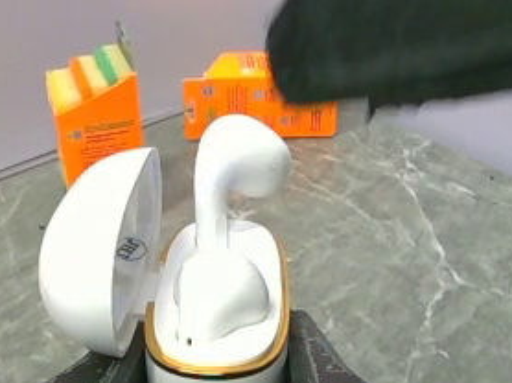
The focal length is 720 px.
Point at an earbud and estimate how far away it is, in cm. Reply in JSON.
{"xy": [244, 159], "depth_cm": 13.5}
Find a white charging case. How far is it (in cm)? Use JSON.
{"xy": [104, 275], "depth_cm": 10.3}
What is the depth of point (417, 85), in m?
0.09
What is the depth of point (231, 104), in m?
0.75
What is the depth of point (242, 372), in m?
0.10
